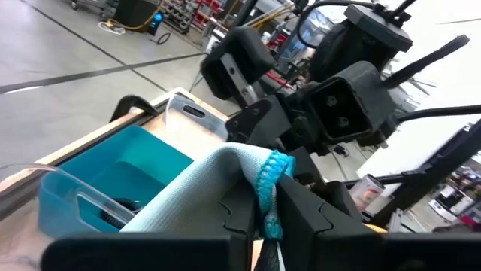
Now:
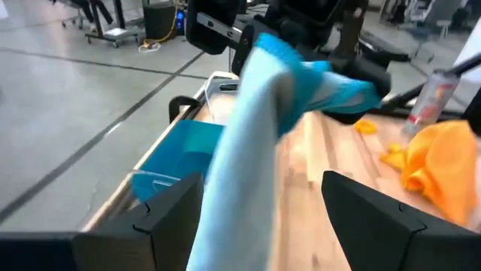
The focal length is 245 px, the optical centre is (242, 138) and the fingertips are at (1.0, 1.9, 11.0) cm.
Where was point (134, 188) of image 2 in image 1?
[41, 189]
